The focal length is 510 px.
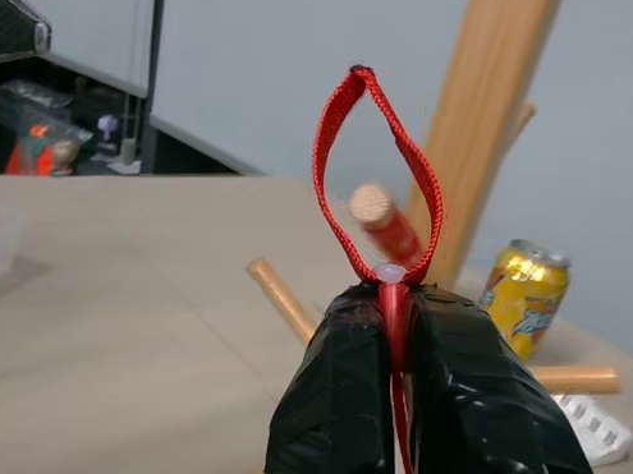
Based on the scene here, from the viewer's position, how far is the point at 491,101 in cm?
12.4

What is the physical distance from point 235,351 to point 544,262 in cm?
26.3

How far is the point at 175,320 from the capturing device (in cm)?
40.3

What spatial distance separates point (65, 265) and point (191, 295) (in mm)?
110

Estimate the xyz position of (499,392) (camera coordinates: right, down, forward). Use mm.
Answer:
(23, 19, 61)

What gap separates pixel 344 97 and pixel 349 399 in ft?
0.190

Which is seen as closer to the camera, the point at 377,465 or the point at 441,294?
the point at 377,465

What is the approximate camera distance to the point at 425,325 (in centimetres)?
7.4

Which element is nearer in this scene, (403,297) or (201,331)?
(403,297)

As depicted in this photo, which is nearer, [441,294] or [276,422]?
[276,422]

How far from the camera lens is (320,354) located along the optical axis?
0.228ft

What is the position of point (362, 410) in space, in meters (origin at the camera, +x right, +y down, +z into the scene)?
(0.006, 0.021, 0.059)

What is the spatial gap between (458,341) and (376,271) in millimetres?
30

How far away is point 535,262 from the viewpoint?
1.370 ft

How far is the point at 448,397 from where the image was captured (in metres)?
0.062

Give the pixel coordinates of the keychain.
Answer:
(376, 171)

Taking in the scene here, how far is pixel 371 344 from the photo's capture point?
0.070m

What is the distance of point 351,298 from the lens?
0.293ft
